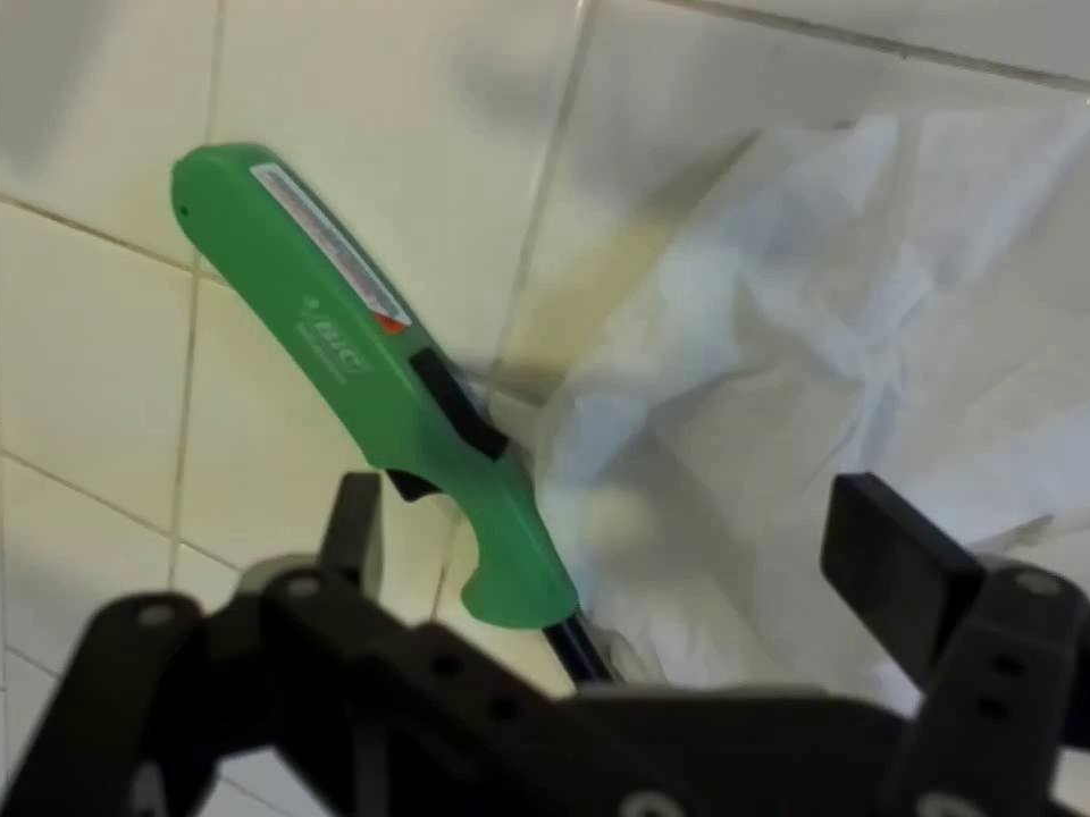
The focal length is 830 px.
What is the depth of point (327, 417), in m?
0.279
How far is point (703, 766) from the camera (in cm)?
8.5
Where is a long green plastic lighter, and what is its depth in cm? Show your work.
Position in the image: (268, 236)
Edge pixels: (206, 148), (560, 621)
Size in the image = √((560 − 206)² + (621 − 148)²) = 591 px
Real size ≈ 17.2 cm
Depth = focal length × real size / size in the image = 830 × 17.2 / 591 = 24.2 cm
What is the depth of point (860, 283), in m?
0.197
